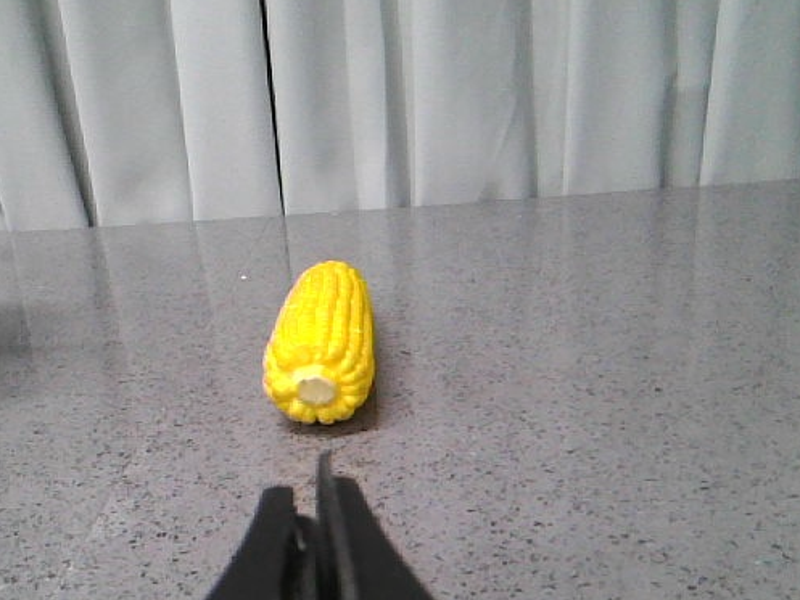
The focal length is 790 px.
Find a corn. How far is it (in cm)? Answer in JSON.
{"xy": [319, 361], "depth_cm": 34.8}
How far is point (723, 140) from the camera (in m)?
0.723
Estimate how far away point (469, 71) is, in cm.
71.7
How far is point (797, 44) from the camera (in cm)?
68.6
